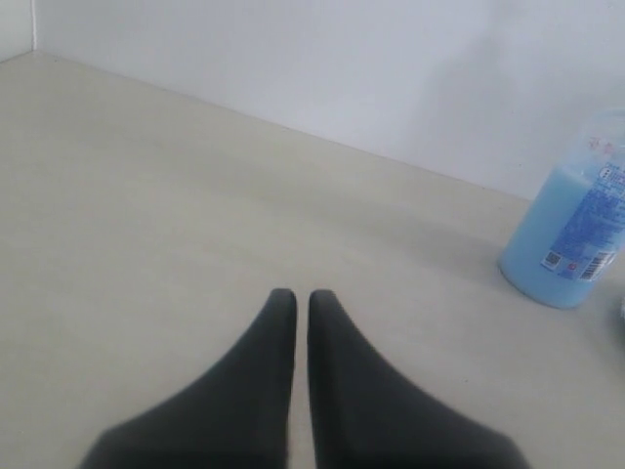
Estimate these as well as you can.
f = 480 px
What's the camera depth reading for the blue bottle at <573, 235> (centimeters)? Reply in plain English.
The blue bottle at <573, 235> appears at a camera distance of 44.9 centimeters.
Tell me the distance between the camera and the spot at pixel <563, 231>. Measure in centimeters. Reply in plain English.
The depth of the spot at pixel <563, 231> is 45.2 centimeters.
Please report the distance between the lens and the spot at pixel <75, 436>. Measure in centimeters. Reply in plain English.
In camera coordinates, the spot at pixel <75, 436> has a depth of 26.9 centimeters.
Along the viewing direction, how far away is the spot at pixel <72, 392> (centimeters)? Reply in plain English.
From the lens, the spot at pixel <72, 392> is about 29.0 centimeters away.
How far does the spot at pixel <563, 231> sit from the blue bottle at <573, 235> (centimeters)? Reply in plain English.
The direct distance between the blue bottle at <573, 235> and the spot at pixel <563, 231> works out to 0.9 centimeters.
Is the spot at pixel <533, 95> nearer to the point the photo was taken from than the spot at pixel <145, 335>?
no
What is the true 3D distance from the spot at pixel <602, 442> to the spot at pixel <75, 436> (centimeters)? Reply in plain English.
The real-world distance between the spot at pixel <602, 442> and the spot at pixel <75, 436> is approximately 36.1 centimeters.
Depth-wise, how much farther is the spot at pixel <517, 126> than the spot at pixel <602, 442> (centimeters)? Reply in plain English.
Behind the spot at pixel <602, 442>, at a greater camera distance, sits the spot at pixel <517, 126>, by 27.7 centimeters.
